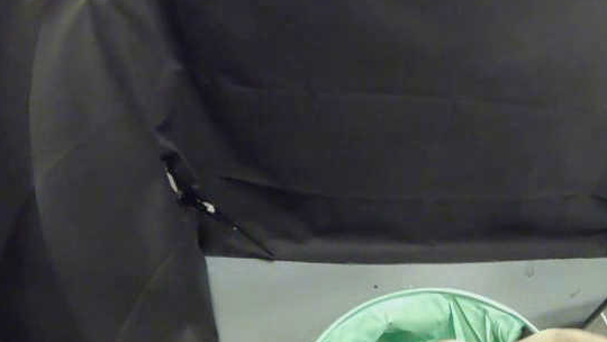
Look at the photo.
The camera sees pixel 343,270 at a depth of 104 cm.
Straight-line distance, pixel 307,152 to pixel 153,44: 46 cm.
Weighing pixel 271,48 against pixel 307,152 for camera distance, the nearer is pixel 271,48.
Between pixel 438,248 and pixel 153,44, the object deeper in the scene is pixel 438,248.
Along the camera's viewing axis, pixel 444,181 is 82 cm out.
From the lens, pixel 147,114 is about 78 cm away.
